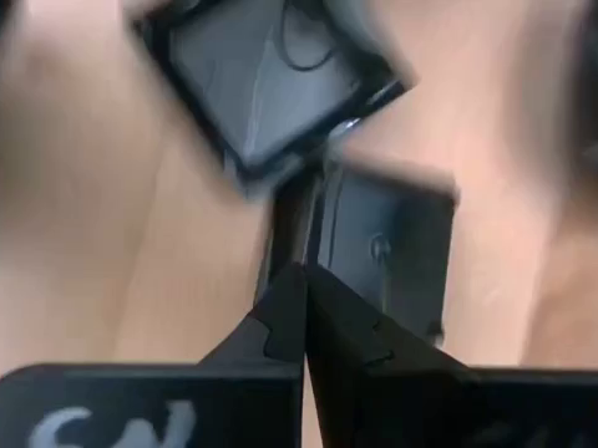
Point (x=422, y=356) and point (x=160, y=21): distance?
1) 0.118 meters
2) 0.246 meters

1

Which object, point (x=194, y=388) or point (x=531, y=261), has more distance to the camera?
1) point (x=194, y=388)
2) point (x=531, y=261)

2

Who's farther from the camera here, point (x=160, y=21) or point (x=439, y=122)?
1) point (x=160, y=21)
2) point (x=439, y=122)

2

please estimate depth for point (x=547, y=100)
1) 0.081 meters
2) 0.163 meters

2

